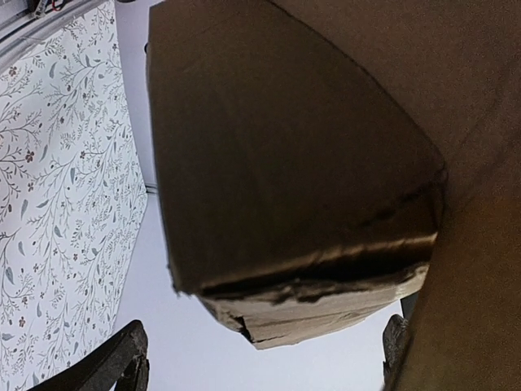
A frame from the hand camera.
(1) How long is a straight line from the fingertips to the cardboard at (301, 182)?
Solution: 2.9 inches.
